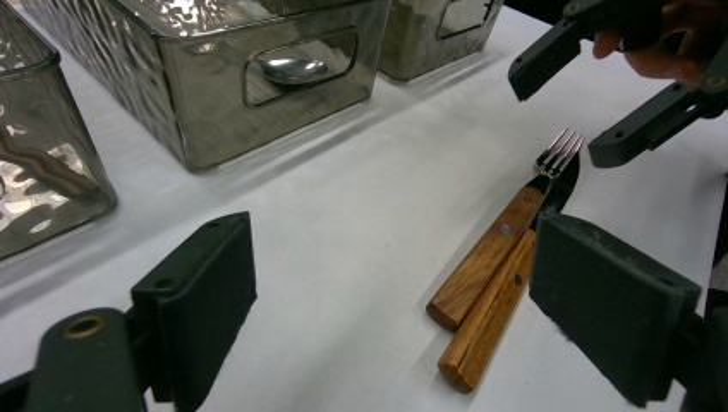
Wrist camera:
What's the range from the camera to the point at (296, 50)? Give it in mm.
About 204 millimetres.

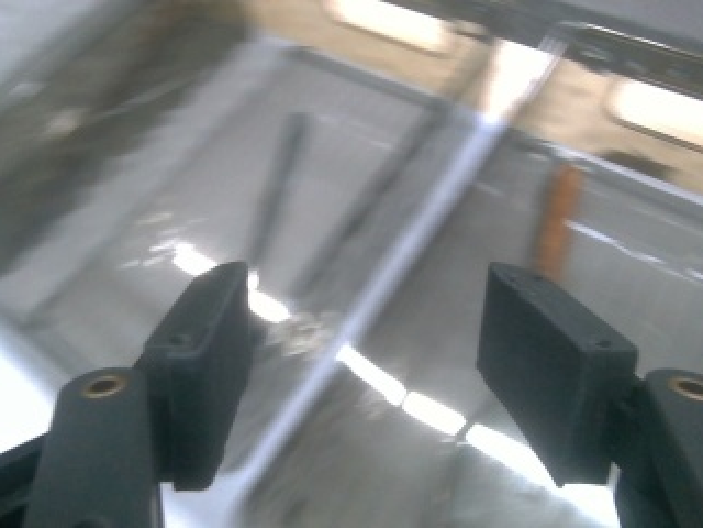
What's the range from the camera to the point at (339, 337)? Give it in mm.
About 244 millimetres.

